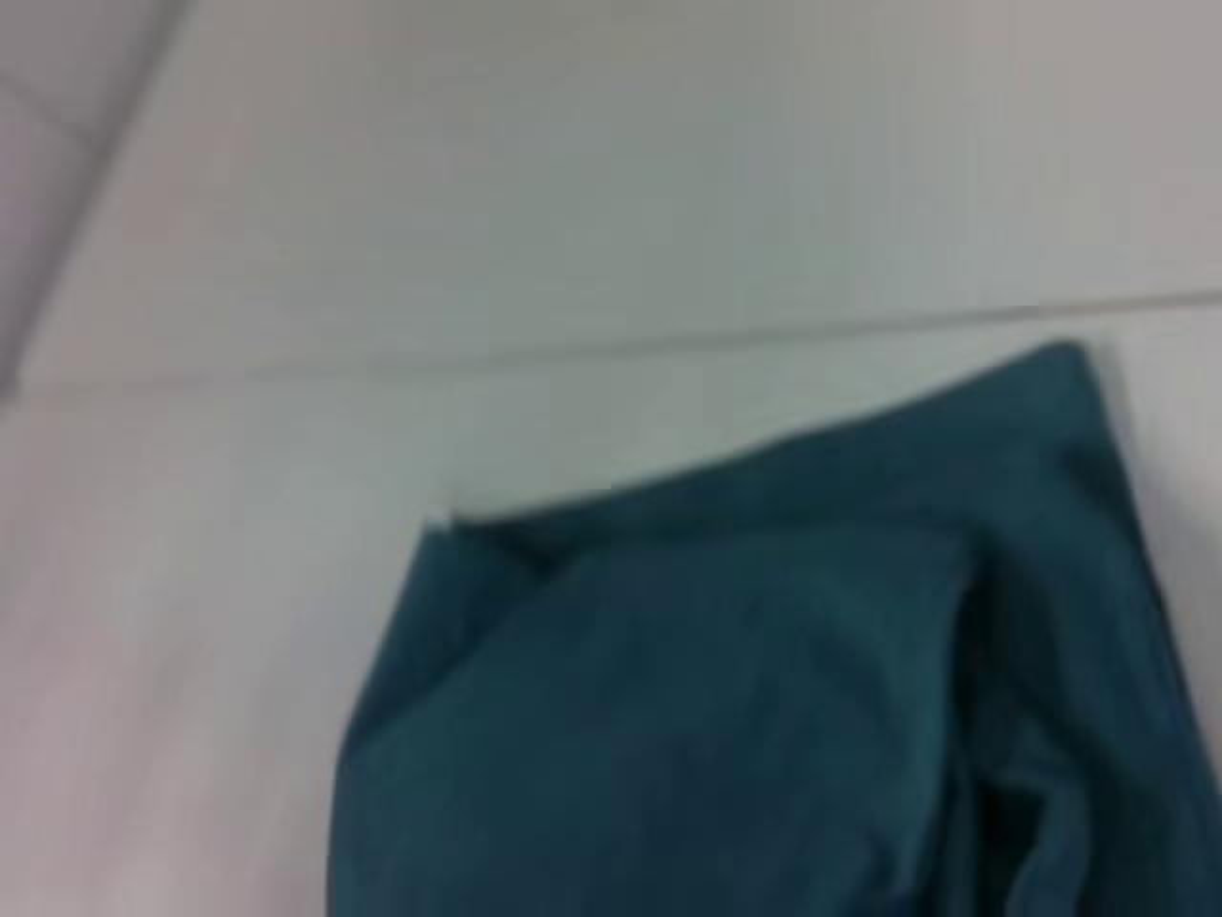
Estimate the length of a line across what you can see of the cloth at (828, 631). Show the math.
Actual size: about 26.3 cm
Edges: (388, 631), (1167, 631)
Size in pixels = 1167 - 388 = 779 px
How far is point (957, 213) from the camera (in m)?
0.436
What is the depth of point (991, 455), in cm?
38.0
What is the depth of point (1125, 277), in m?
0.390
